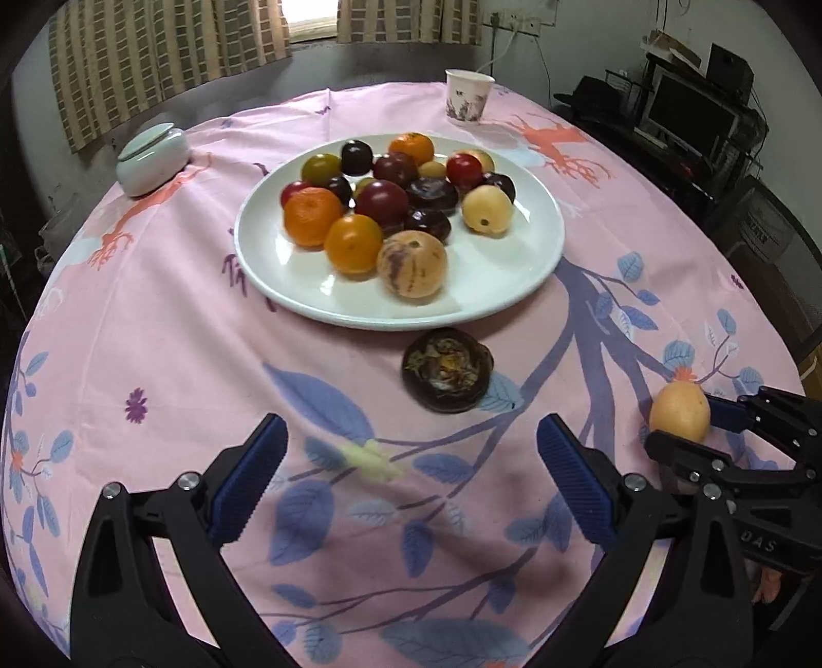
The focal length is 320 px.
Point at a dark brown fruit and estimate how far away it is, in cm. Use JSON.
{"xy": [446, 367], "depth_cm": 15.3}
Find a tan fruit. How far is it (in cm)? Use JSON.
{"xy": [412, 260], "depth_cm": 17.2}
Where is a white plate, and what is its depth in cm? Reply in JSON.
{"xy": [492, 274], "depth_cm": 21.3}
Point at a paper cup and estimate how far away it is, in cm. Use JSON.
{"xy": [469, 89], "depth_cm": 34.8}
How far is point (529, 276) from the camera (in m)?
0.185
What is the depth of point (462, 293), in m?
0.201
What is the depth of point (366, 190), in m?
0.214
